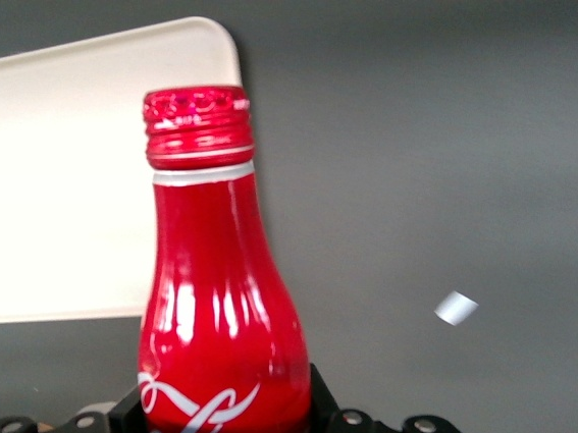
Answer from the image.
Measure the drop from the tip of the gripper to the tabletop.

23.2 centimeters

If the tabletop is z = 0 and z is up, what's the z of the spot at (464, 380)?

0.0 centimeters

